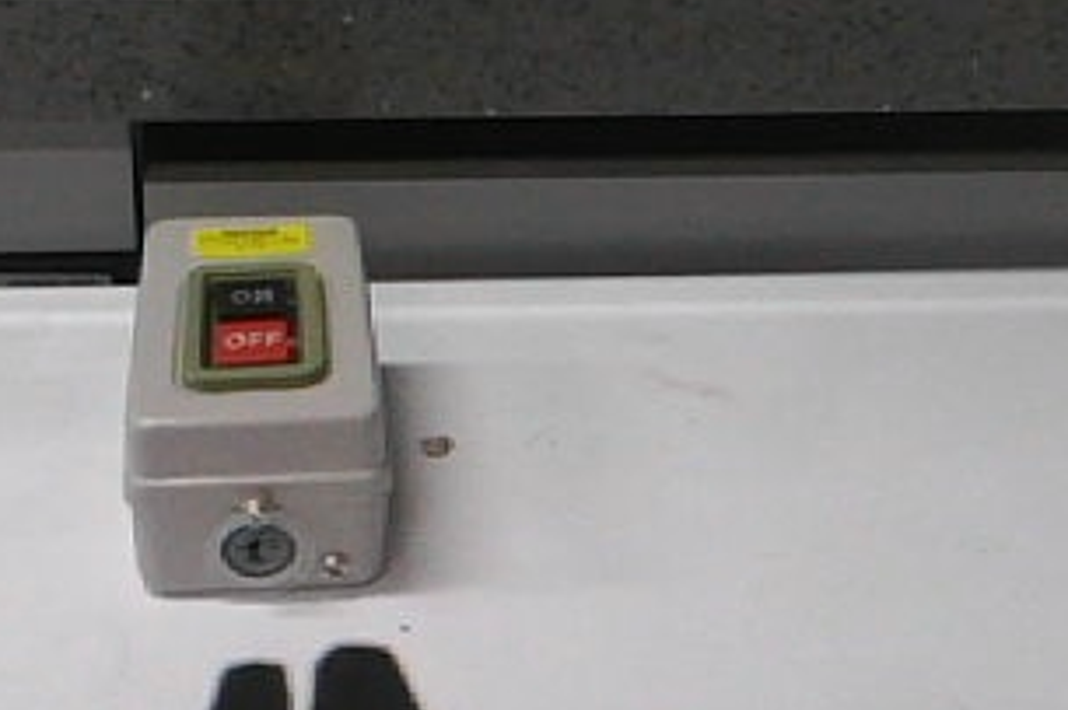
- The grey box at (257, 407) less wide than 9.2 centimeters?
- yes
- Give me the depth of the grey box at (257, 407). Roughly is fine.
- 37 centimeters
